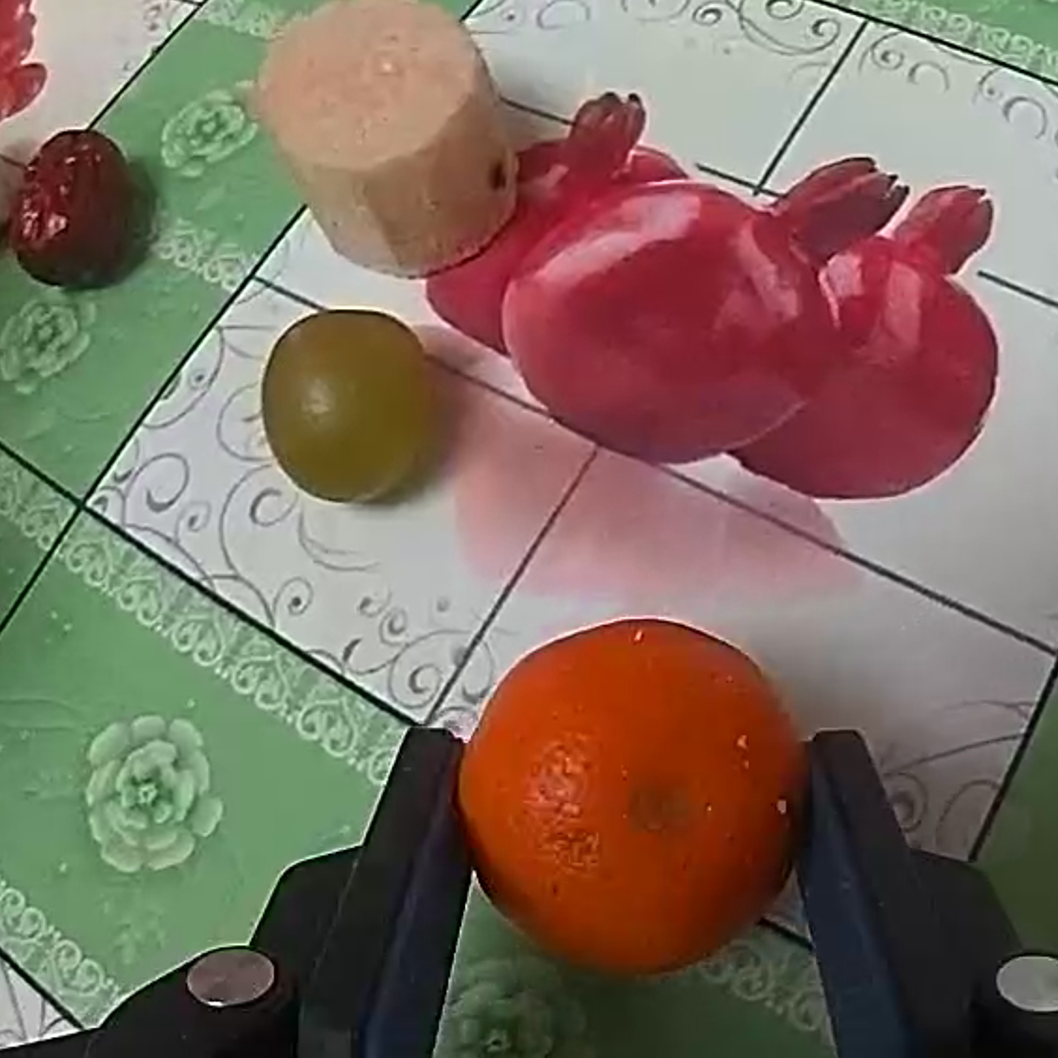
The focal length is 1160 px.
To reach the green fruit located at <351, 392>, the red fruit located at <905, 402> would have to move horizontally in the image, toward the left.
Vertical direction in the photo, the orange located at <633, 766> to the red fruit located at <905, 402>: up.
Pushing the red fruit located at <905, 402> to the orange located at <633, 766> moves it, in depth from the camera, closer
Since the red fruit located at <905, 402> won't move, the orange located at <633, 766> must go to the right in the image to meet it.
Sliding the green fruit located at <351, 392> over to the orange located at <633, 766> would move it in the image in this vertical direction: down.
